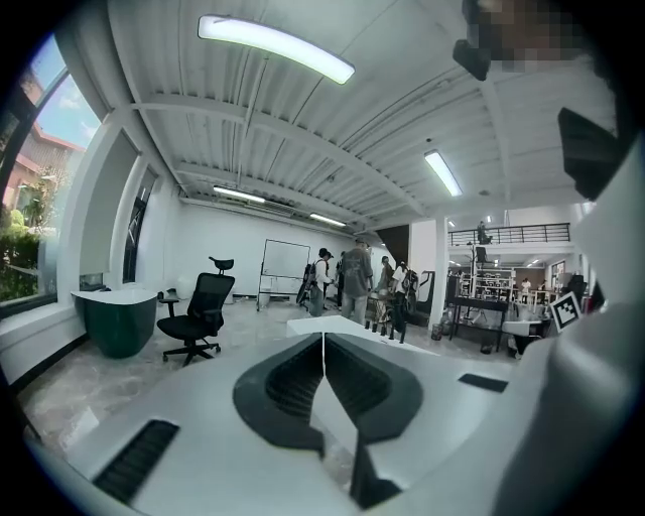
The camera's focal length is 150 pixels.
Input: Does the spot at pixel 263,133 fall at a range of less than 1 meter from the camera?
Output: no
Input: Of the spot at pixel 444,315 and the spot at pixel 324,115, which is a longer way from the camera?
Output: spot at pixel 444,315
Input: How far off is the spot at pixel 444,315 from the spot at pixel 251,120 in meters?
Output: 5.08
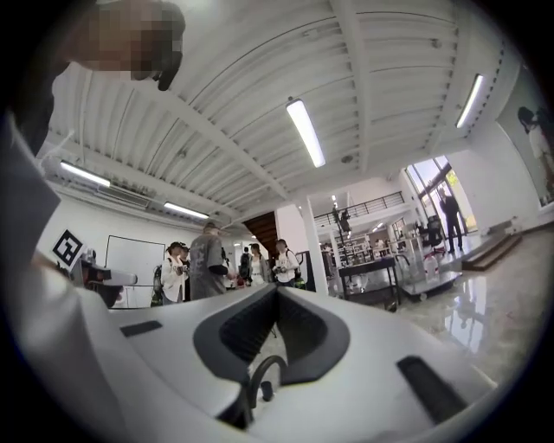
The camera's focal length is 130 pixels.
Input: Does the spot at pixel 235,157 fall at a range of less than 3 meters from the camera?
Output: yes
Input: Of the spot at pixel 254,116 and the spot at pixel 313,254, which is a longer way from the camera?
Output: spot at pixel 313,254
Input: How far off is the spot at pixel 235,157 from the spot at pixel 321,125 in meters?
Output: 1.40
